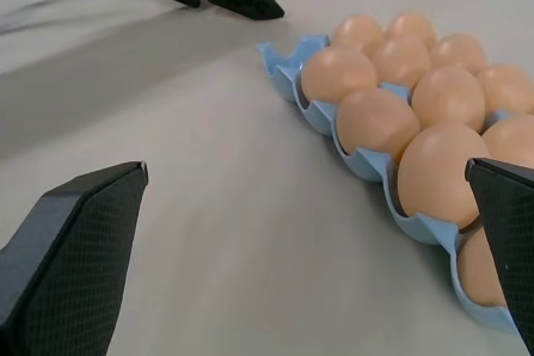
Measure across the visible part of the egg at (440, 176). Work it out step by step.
Real size: about 4.6 cm
Endpoints: (434, 217), (449, 122)
Size in pixels = sqrt((449 - 434)^2 + (217 - 122)^2) = 96 px
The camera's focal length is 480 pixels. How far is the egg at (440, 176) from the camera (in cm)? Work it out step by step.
Distance from the camera = focal length * real size / size in pixels = 480 * 4.6 / 96 = 23.0 cm
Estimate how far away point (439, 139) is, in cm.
21.9
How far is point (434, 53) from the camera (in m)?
0.334
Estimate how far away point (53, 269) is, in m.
0.061
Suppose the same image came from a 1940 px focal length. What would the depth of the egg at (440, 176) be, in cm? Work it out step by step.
Distance from the camera = focal length * real size / size in pixels = 1940 * 4.6 / 96 = 93.0 cm
